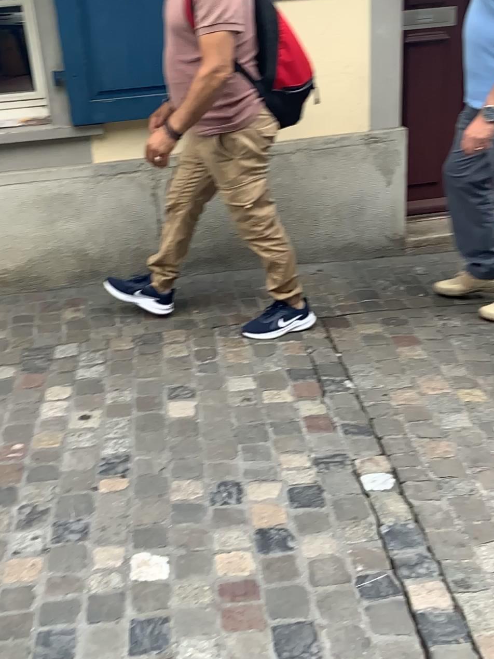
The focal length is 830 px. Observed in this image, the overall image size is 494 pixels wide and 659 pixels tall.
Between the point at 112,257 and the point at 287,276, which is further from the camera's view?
the point at 112,257

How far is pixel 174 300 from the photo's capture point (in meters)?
3.34

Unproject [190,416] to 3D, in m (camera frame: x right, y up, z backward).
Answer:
(-0.18, -0.27, -2.62)

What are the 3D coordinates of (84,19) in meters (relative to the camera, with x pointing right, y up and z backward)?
(-0.61, 1.16, -3.04)

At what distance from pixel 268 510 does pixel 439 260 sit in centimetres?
188

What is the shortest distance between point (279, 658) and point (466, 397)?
1214 millimetres

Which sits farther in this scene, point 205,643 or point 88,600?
point 88,600

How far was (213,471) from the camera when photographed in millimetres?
2359

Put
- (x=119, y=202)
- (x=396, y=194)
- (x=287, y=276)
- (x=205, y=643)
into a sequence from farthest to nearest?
(x=396, y=194) → (x=119, y=202) → (x=287, y=276) → (x=205, y=643)

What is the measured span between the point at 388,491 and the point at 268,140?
1308 mm

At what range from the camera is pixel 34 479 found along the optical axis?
2.35m

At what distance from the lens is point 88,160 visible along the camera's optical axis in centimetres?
326

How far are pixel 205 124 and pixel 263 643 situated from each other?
5.35ft

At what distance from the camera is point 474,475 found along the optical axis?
90.9 inches

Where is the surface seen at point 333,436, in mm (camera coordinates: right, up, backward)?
(260, -319, -2510)

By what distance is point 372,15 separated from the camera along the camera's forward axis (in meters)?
3.41

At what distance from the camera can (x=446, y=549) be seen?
80.5 inches

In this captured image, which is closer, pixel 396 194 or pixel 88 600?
pixel 88 600

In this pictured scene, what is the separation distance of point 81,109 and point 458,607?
2.25m

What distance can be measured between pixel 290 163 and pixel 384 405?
1.29 m

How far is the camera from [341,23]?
133 inches

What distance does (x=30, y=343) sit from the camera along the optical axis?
10.2ft

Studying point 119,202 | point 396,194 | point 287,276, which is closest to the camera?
point 287,276
